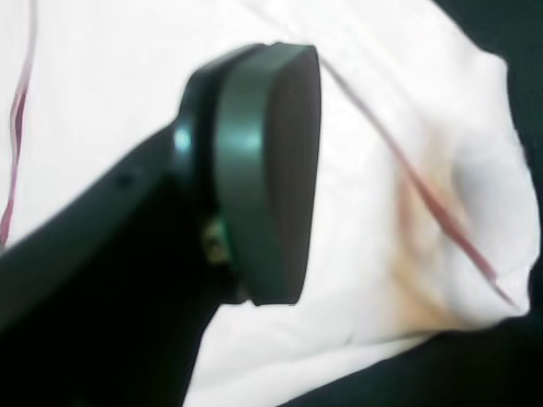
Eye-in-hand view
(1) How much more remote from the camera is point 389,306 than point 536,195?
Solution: 28 mm
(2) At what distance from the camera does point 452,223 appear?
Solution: 179 mm
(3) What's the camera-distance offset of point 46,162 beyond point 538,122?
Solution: 140 mm
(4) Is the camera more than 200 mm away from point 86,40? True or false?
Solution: true
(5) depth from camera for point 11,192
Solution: 315 mm
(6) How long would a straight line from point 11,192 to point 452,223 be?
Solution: 217 mm
